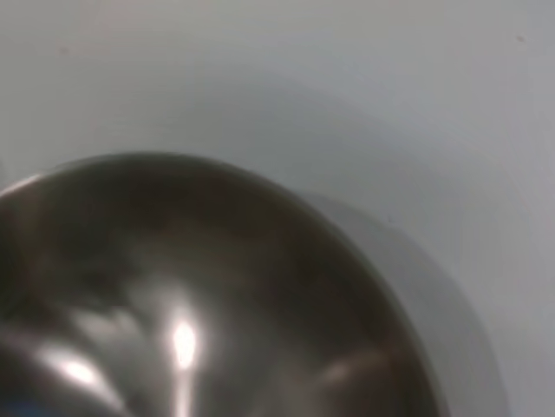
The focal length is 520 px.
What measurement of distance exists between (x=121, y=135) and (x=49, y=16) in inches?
4.14

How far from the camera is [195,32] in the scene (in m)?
0.324

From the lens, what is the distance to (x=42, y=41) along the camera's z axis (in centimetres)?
33.7

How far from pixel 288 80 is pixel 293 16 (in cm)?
4.3

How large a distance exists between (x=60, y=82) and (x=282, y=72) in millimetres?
137

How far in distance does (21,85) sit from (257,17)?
15.2 centimetres

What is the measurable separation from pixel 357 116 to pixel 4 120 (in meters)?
0.212

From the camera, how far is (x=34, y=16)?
13.49 inches

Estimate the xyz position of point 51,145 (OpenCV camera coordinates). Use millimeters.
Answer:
(-136, -38, 311)

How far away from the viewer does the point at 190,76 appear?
1.029 feet

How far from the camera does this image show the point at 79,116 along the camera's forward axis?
31.5cm

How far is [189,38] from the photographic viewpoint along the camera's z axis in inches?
12.70

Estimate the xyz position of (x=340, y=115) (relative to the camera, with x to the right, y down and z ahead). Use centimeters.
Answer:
(3.2, -5.2, 29.1)

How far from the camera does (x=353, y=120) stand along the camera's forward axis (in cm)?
28.9

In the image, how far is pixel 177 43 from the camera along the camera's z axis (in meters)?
0.322

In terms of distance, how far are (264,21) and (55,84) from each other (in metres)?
0.133

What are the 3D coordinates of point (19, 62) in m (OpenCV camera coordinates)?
(-0.166, -0.093, 0.334)

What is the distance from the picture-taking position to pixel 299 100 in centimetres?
29.9
